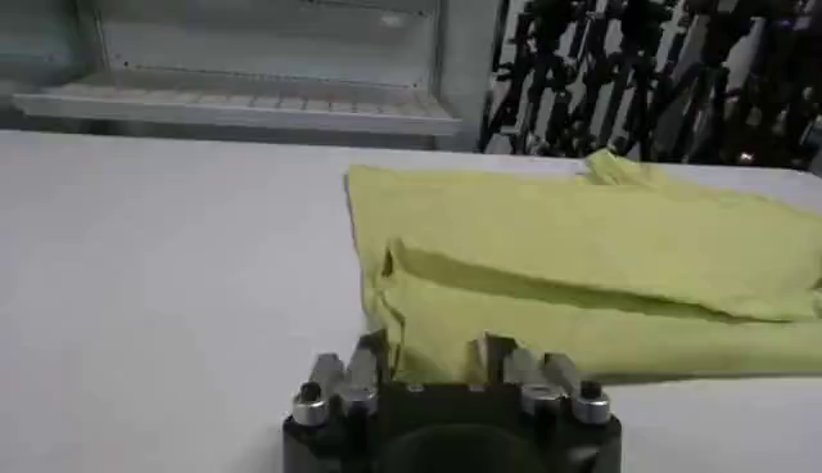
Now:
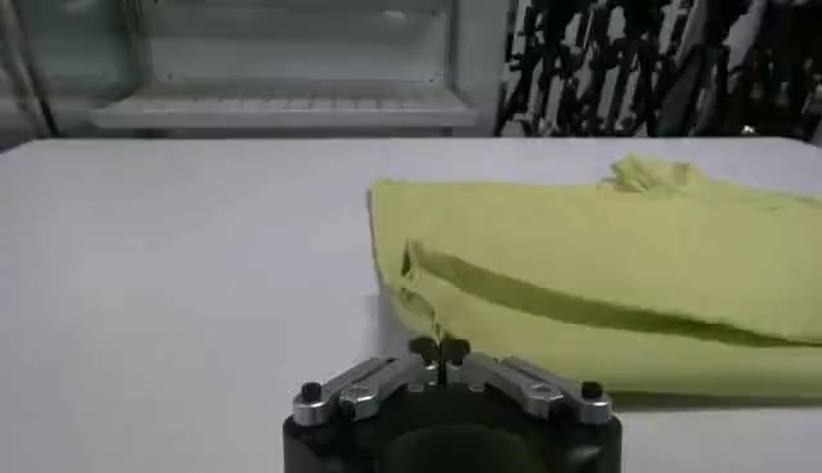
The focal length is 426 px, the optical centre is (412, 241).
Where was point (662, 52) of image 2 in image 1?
[658, 70]
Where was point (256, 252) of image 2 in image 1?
[113, 305]
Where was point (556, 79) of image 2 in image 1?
[548, 91]
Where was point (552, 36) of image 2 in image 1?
[545, 46]
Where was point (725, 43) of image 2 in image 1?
[724, 64]
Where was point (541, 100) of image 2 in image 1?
[530, 113]
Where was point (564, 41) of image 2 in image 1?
[557, 52]
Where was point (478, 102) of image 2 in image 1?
[463, 111]
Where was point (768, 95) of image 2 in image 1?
[766, 122]
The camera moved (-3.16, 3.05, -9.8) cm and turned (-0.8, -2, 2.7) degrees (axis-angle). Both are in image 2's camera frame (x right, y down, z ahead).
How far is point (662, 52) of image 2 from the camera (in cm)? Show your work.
Match in image 1: (658, 70)
Lens distortion: small
With the camera's turn undone = (658, 70) rotated by (0.8, 2, -2.7) degrees = (671, 47)
Parallax in x = 671 - 662 = 9 px, too small to triangulate
Estimated depth: about 141.8 cm
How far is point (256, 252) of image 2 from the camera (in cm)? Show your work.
Match in image 1: (113, 305)
Lens distortion: small
With the camera's turn undone = (113, 305) rotated by (0.8, 2, -2.7) degrees = (138, 311)
Parallax in x = 138 - 256 = -118 px
Pixels from centre = 138 - 412 = -274 px
Depth = (focal length * move right - pixels from centre * move ahead) / parallax = (426 * (-3.16) - (-274) * (-9.8)) / (-118) = (-1346.16 - 2685.2) / (-118) = -4031.36 / (-118) = 34.2 cm
